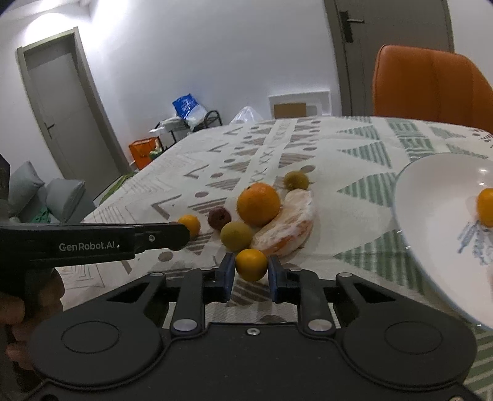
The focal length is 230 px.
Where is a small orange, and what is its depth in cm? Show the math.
Location: (251, 264)
Endpoints: (251, 248), (251, 282)
Size in the image = 282 - 248 = 34 px
Physical size ≈ 2.0 cm
Depth = focal length · physical size / size in the image = 230 · 2.0 / 34 = 13.5 cm
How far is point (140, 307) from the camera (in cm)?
6.1
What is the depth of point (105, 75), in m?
1.912
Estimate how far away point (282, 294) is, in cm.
9.4
